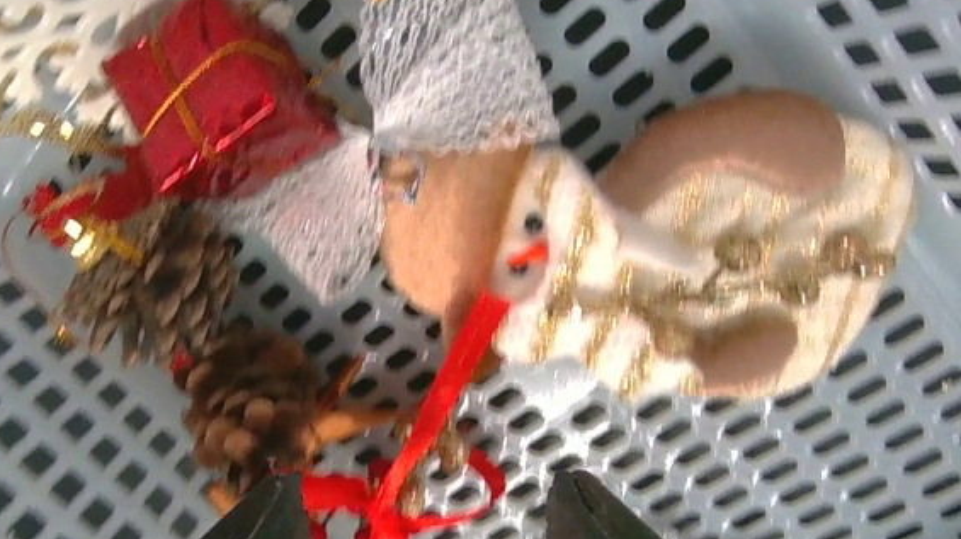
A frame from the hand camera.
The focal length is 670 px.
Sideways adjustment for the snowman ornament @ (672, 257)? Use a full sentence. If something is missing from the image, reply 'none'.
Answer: Taken left-right from the claw, the snowman ornament @ (672, 257) is located 0.056 metres right.
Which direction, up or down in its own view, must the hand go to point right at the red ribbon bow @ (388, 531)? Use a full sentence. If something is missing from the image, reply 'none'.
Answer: In the wrist camera frame, the gripper points at the red ribbon bow @ (388, 531) by going down.
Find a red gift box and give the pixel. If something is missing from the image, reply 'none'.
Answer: (215, 113)
